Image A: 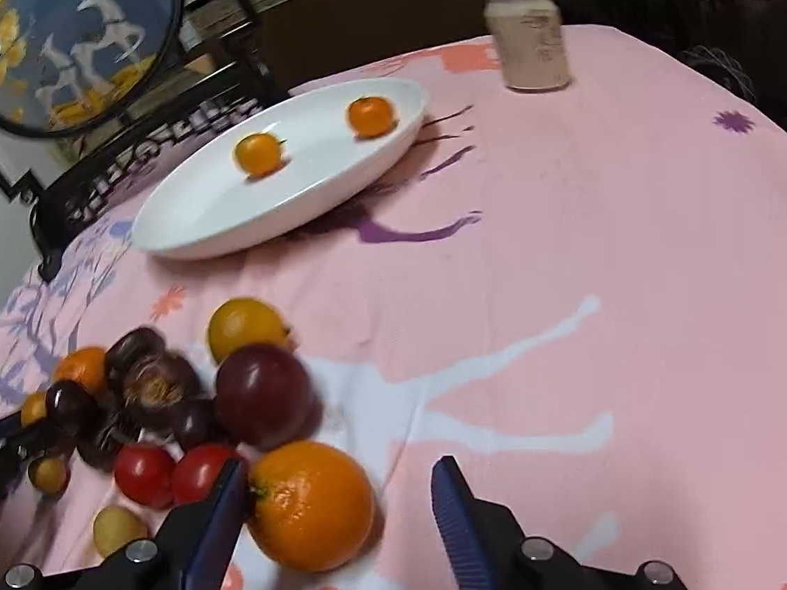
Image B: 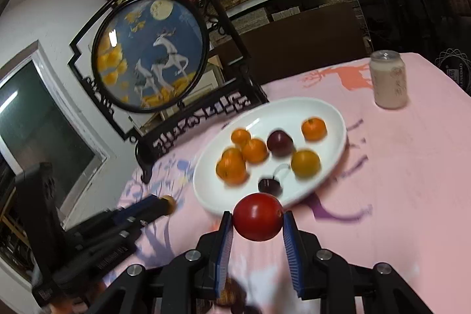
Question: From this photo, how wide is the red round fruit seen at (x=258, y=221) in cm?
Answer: Just about 3.0 cm.

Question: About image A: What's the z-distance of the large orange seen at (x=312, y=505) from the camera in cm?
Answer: Maybe 11.1 cm.

